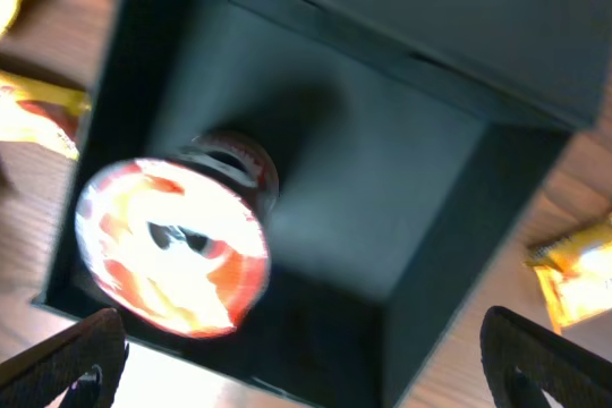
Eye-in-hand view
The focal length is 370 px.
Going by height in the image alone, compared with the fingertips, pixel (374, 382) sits lower.
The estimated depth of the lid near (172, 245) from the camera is 137 mm.
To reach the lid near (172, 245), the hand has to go left.
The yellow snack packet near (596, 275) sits 230 mm from the gripper's fingertips.
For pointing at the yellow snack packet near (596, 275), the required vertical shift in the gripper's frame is down.
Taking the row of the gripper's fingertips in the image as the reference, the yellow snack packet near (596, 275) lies above it.
